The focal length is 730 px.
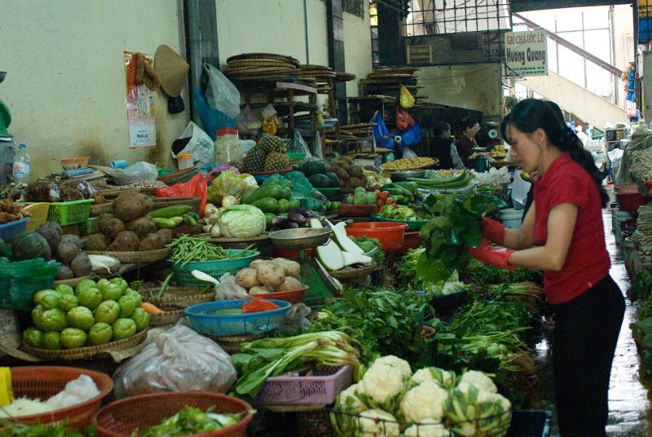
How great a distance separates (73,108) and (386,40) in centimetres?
1167

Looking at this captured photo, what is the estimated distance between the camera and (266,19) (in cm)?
1065

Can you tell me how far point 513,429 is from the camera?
328 cm

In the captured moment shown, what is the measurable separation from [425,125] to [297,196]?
1024cm

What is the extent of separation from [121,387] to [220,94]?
18.2 feet

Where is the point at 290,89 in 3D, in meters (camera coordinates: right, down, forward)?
(-0.47, -1.71, 9.70)

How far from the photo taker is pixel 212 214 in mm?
6043

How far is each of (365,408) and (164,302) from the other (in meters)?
1.89

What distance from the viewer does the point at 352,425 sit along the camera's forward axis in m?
2.98

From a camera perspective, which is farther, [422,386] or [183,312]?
[183,312]

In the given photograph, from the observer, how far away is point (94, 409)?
293 cm

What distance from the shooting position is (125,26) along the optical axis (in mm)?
7348

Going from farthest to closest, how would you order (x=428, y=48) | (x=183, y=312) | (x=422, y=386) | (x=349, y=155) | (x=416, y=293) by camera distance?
(x=428, y=48) > (x=349, y=155) > (x=416, y=293) > (x=183, y=312) > (x=422, y=386)

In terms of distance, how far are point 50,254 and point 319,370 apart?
1.64m

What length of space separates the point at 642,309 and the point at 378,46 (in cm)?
1243

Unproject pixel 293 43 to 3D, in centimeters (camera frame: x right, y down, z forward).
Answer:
(-52, -281, 1180)

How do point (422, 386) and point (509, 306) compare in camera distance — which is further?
point (509, 306)

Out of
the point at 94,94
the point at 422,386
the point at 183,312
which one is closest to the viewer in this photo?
the point at 422,386

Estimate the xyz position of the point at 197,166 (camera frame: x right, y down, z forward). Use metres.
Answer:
(-1.30, -0.52, 7.41)

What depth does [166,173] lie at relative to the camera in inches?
287

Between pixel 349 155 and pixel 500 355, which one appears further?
pixel 349 155

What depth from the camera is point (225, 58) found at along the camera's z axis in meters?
9.34

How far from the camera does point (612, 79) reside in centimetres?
3447
